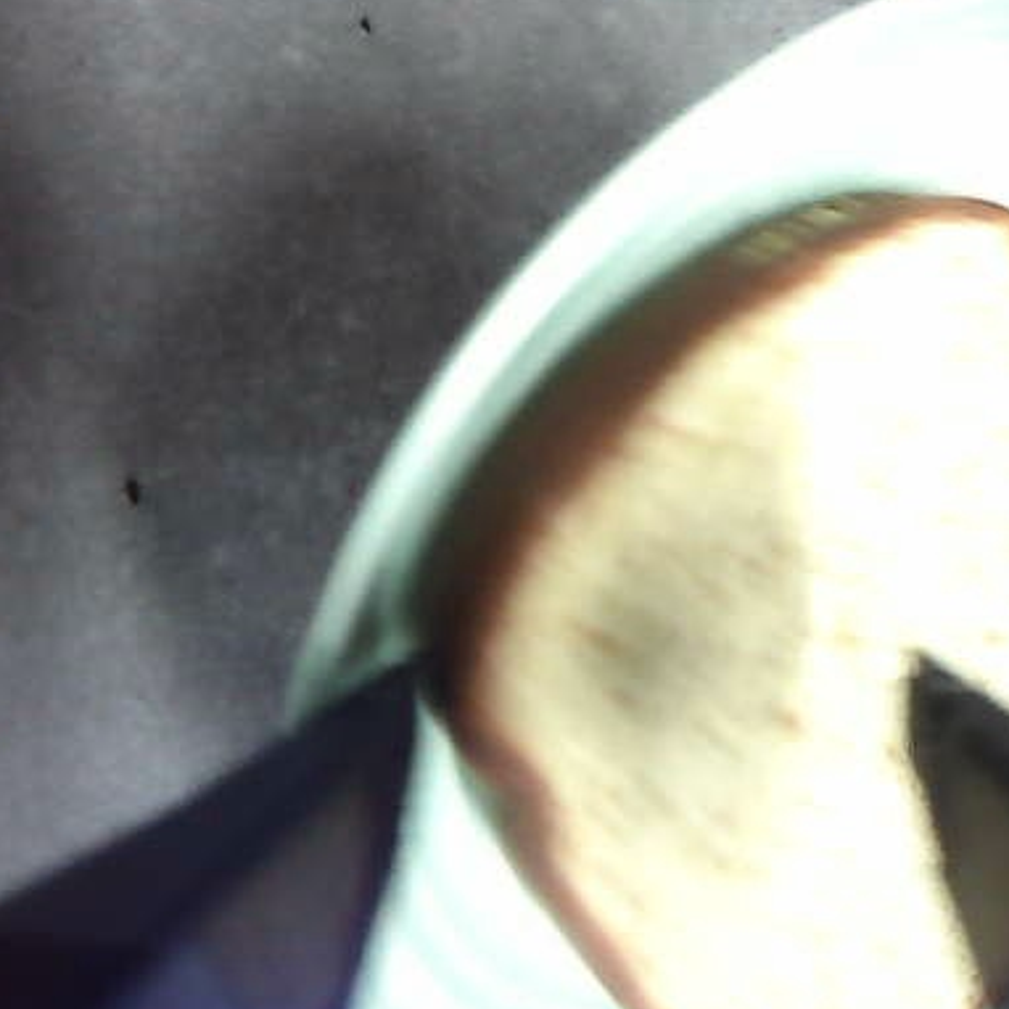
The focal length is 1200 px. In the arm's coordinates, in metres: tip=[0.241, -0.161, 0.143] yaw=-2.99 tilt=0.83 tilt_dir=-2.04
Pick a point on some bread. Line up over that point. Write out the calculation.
Bread: at (835, 460)
Where the gripper would land: (645, 691)
Error right in the image ≈ 0.023 m
Error up in the image ≈ 0.029 m
Image right, in the arm's axes = (cos(yaw), sin(yaw)) = (cos(-2.99), sin(-2.99)) = (-0.989, -0.151)
Image up, in the arm's axes = (-sin(yaw), cos(yaw)) = (0.151, -0.989)
Move = error right × image right + error up × image up = 0.023 × (-0.989, -0.151) + 0.029 × (0.151, -0.989) = (-0.018, -0.032) m
New position = tip + move = (0.241, -0.161) + (-0.018, -0.032) = (0.223, -0.193) m
Length of the move = √((-0.018)² + (-0.032)²) = 0.037 m
Lined up to begin with (within 0.02 m)? 0.037 ≥ 0.02, so no
